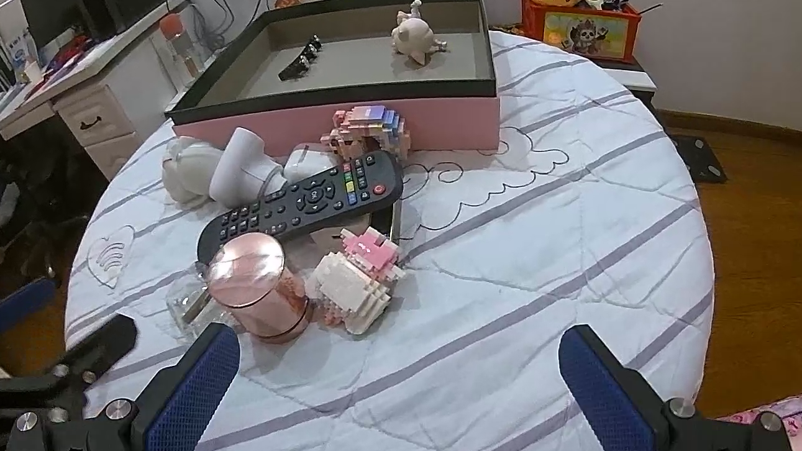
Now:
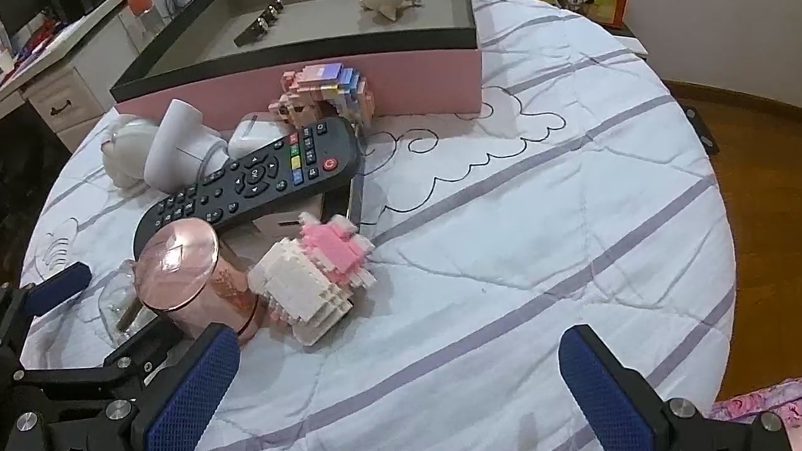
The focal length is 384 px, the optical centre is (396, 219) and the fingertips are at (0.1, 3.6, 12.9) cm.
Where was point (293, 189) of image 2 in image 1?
[348, 208]
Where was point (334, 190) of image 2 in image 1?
[379, 210]
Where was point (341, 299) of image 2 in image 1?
[381, 295]
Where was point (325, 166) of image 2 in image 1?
[375, 190]
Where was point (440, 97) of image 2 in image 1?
[464, 135]
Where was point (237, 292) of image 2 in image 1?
[293, 293]
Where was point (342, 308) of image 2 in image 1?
[382, 302]
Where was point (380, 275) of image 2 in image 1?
[415, 278]
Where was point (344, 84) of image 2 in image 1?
[387, 123]
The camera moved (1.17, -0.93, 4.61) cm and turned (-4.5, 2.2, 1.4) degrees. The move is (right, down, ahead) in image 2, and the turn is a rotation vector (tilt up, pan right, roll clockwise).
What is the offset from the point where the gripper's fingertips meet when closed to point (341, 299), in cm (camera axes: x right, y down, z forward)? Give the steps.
Match in image 1: (381, 295)
Lens distortion: small
Corrected for the turn = (381, 295) rotated by (4.5, -2.2, -1.4) degrees = (368, 265)
Parallax in y = 265 − 299 = -34 px
Pixels from centre = 265 − 219 = 46 px
Depth = (focal length × move down − pixels from centre × move ahead) / parallax = (384 × (-0.93) − 46 × 4.61) / (-34) = (-357.12 − 212.06) / (-34) = -569.18 / (-34) = 16.7 cm
Right of the camera = (x − centre x) × depth / focal length = (341 − 396) × 16.7 / 384 = -2.4 cm
Down from the camera = (y − centre y) × depth / focal length = (299 − 219) × 16.7 / 384 = 3.5 cm
From the fingertips = (right, down, depth) − fingertips = (-2.4, 3.5, 16.7) − (0.1, 3.6, 12.9) = (-2.5, -0.1, 3.8) cm
Between the fingers? no
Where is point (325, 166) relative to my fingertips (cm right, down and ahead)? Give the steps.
Match in image 1: (375, 190)
Lens distortion: small
Corrected for the turn = (375, 190) rotated by (4.5, -2.2, -1.4) degrees = (359, 160)
Parallax in x = 359 − 325 = 34 px
Pixels from centre = 359 − 396 = -37 px
Depth = (focal length × move right − pixels from centre × move ahead) / parallax = (384 × 1.17 − (-37) × 4.61) / 34 = (449.28 − (-170.57)) / 34 = 619.85 / 34 = 18.2 cm
Right of the camera = (x − centre x) × depth / focal length = (325 − 396) × 18.2 / 384 = -3.4 cm
Down from the camera = (y − centre y) × depth / focal length = (166 − 219) × 18.2 / 384 = -2.5 cm
From the fingertips = (right, down, depth) − fingertips = (-3.4, -2.5, 18.2) − (0.1, 3.6, 12.9) = (-3.5, -6.1, 5.3) cm
Between the fingers? no
